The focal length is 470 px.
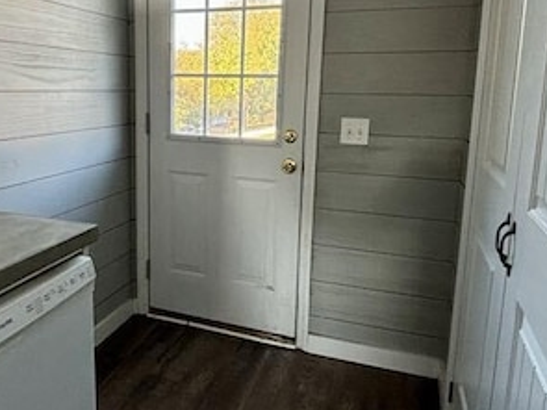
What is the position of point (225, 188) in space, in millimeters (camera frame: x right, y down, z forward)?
(-258, -96, 2334)

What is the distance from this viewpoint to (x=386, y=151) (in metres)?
2.10

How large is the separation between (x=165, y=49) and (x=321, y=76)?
0.78 metres

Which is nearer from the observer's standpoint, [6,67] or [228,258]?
[6,67]

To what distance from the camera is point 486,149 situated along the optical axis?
5.38 feet

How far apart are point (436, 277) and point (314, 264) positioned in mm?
527

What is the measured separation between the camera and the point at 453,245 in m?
2.12

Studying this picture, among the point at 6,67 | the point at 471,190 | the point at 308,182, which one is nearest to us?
the point at 6,67

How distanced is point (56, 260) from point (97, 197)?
121 cm

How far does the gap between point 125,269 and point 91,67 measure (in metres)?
1.09

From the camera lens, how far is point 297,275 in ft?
7.71

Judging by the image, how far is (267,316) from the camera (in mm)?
2446

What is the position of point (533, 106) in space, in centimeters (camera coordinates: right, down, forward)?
(53, -22, 105)

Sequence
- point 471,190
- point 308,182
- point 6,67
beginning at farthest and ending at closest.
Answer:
point 308,182
point 471,190
point 6,67

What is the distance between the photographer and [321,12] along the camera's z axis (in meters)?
2.02

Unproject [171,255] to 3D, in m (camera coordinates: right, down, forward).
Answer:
(-0.56, 0.25, 2.50)

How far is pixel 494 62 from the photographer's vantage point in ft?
5.17

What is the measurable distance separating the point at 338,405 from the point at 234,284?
724 millimetres

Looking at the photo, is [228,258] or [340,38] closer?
[340,38]

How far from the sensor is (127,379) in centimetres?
210

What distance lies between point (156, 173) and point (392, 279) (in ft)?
4.10

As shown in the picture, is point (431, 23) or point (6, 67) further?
point (431, 23)

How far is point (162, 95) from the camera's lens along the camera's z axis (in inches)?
89.7
